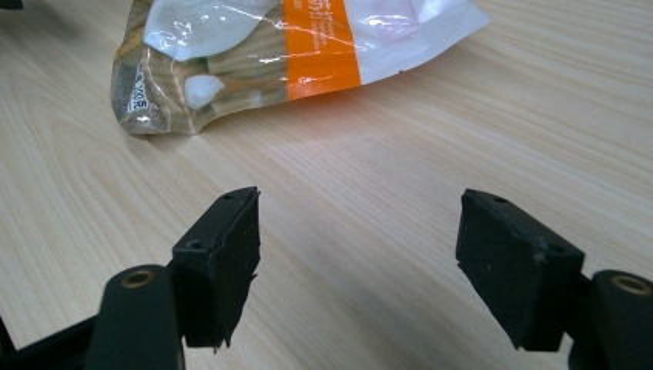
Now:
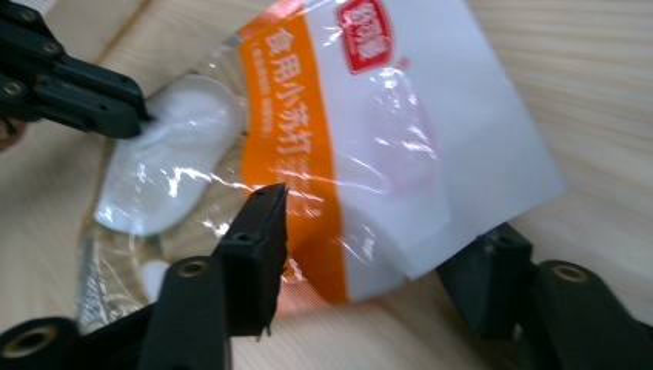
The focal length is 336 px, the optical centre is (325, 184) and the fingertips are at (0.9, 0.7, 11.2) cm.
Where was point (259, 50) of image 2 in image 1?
out of view
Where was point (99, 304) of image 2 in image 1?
[145, 99]
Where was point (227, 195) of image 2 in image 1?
[272, 34]
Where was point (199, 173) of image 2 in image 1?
[251, 15]
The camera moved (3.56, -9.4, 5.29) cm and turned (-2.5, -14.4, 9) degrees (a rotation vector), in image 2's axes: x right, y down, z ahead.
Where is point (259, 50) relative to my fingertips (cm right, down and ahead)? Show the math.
In image 1: out of view, so can't triangulate
Depth ≈ 15.6 cm
Right of the camera = (x − centre x) × depth ÷ focal length = (259 − 325) × 15.6 ÷ 336 = -3.1 cm
Down from the camera = (y − centre y) × depth ÷ focal length = (50 − 184) × 15.6 ÷ 336 = -6.2 cm
Offset = (right, down, depth) − fingertips = (-3.1, -6.2, 15.6) − (0.9, 0.7, 11.2) = (-4.0, -6.9, 4.4) cm
If I closed now, would that point be between the fingertips? no
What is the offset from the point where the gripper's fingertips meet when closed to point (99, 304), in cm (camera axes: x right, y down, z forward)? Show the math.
In image 1: (145, 99)
Lens distortion: small
Without the rotation = (145, 99) rotated by (2.5, 14.4, -9) degrees = (230, 113)
Parallax in y = 113 − 304 = -191 px
Pixels from centre = 113 − 184 = -71 px
Depth = (focal length × move down − pixels from centre × move ahead) ÷ parallax = (336 × (-9.4) − (-71) × 5.29) ÷ (-191) = (-3158.4 − (-375.59)) ÷ (-191) = -2782.81 ÷ (-191) = 14.6 cm
Right of the camera ≈ -10.0 cm
Down from the camera ≈ 5.3 cm
Offset = (right, down, depth) − fingertips = (-10.0, 5.3, 14.6) − (0.9, 0.7, 11.2) = (-10.9, 4.6, 3.4) cm
If I closed now, would that point be between the fingertips? no
